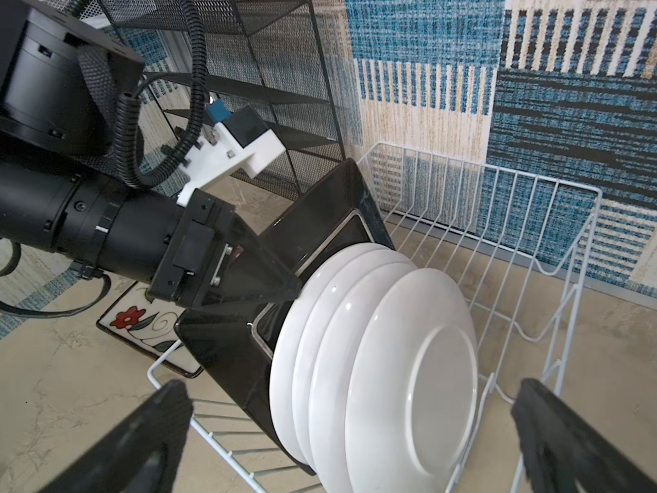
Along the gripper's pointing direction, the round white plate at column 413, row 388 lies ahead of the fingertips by 10.2cm.
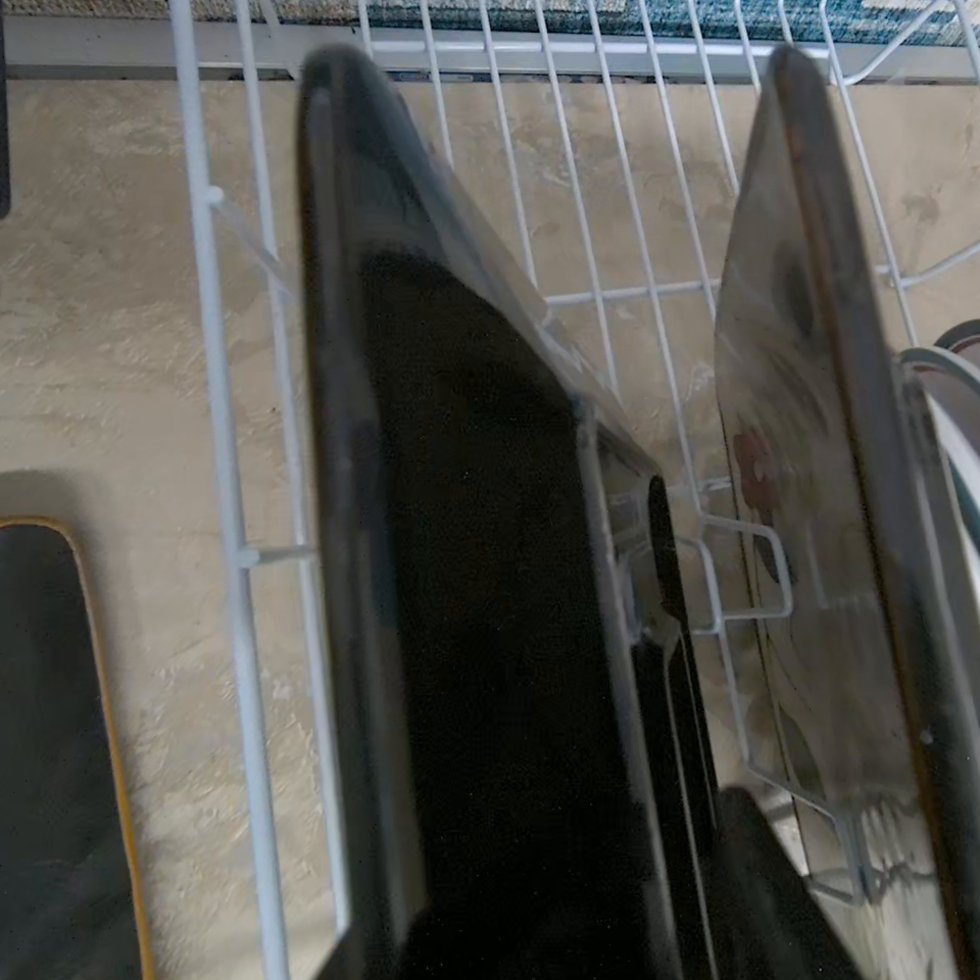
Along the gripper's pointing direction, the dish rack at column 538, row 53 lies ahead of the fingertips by 30.6cm.
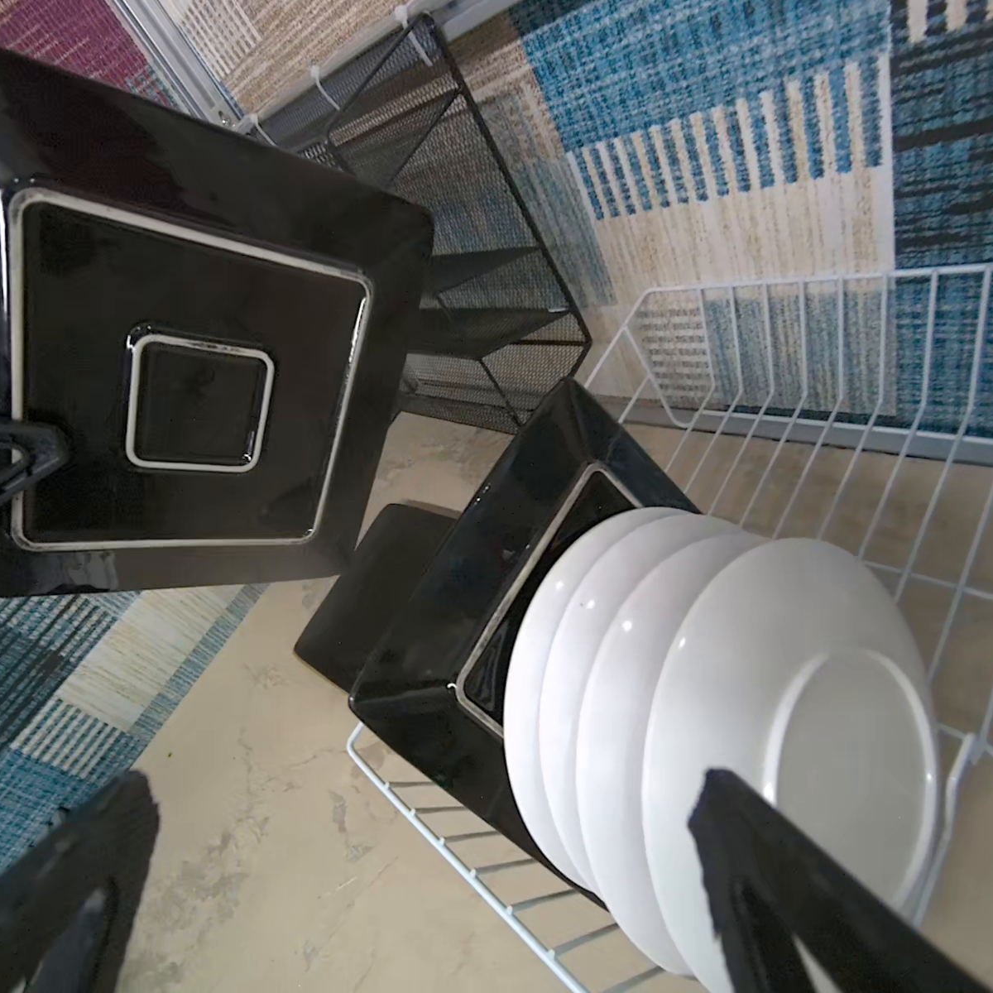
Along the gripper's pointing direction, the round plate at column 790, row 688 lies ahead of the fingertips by 10.7cm.
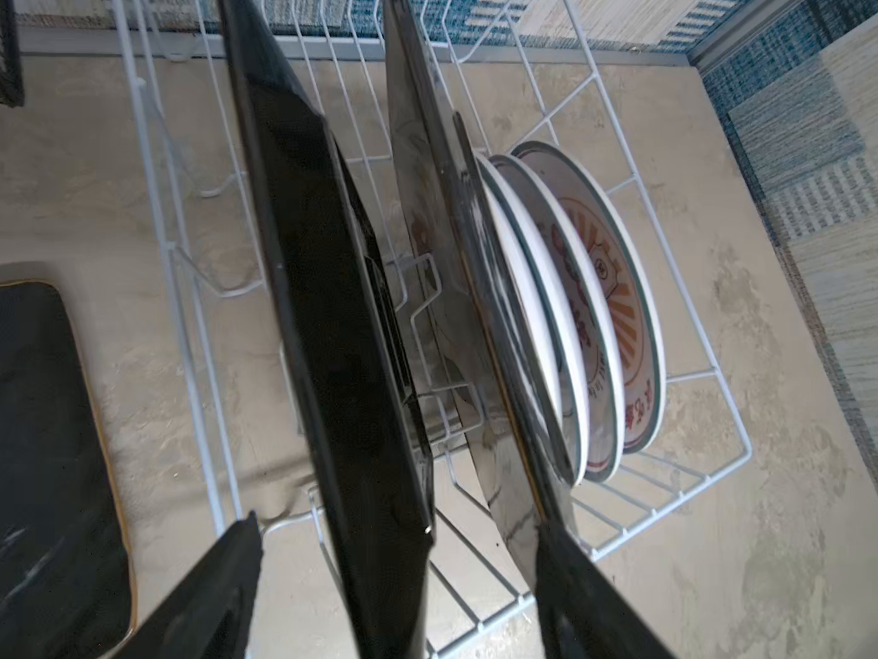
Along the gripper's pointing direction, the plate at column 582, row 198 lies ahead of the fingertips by 14.9cm.
